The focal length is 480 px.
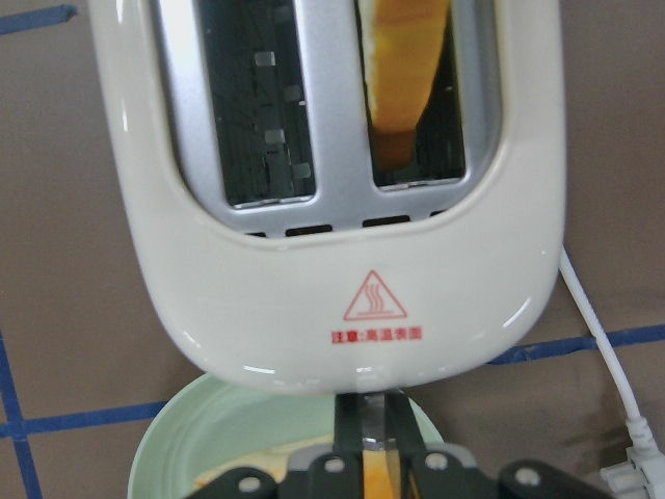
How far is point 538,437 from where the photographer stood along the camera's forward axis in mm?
301

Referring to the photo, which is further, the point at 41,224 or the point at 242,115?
the point at 41,224

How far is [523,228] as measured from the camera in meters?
0.133

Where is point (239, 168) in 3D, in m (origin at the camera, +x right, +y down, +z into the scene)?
(-0.028, -0.024, 0.143)

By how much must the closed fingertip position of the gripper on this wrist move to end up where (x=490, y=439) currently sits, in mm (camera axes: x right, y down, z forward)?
(86, 61, 141)

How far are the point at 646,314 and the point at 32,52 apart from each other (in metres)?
0.398

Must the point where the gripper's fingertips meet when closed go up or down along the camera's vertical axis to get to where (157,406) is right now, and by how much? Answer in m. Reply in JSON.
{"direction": "down", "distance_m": 0.042}

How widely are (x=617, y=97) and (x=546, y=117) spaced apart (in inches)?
7.49

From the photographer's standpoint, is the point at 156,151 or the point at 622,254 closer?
the point at 156,151

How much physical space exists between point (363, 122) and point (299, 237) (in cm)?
3.6

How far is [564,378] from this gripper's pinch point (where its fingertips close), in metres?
0.189

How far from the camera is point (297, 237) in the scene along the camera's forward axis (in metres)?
0.135

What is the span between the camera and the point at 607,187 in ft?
0.930

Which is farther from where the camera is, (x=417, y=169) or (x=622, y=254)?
(x=622, y=254)

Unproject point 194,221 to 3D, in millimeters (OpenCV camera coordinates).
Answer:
(-38, -8, 133)

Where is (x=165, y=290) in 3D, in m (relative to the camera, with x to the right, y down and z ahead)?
(-0.048, 0.012, 0.137)

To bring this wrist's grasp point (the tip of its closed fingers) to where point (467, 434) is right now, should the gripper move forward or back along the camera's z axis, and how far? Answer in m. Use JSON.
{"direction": "forward", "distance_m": 0.141}

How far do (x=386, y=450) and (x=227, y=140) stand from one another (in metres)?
0.104

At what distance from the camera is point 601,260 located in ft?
0.945

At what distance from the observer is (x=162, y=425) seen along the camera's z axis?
28.3cm

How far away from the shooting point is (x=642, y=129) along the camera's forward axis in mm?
279

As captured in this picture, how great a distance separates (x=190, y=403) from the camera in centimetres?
28.4

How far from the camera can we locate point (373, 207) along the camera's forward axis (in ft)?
0.446
